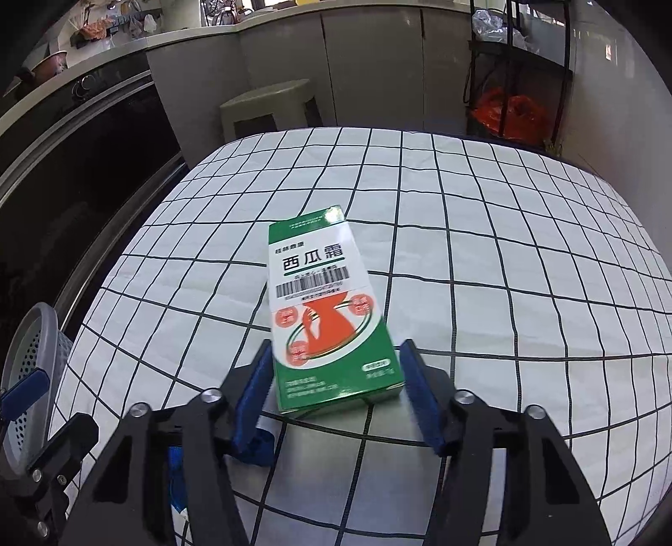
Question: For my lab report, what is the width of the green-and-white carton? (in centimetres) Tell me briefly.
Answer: A gripper closing on the green-and-white carton needs an opening of about 4.9 centimetres.

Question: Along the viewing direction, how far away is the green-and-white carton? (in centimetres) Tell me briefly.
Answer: The distance between the lens and the green-and-white carton is 10.5 centimetres.

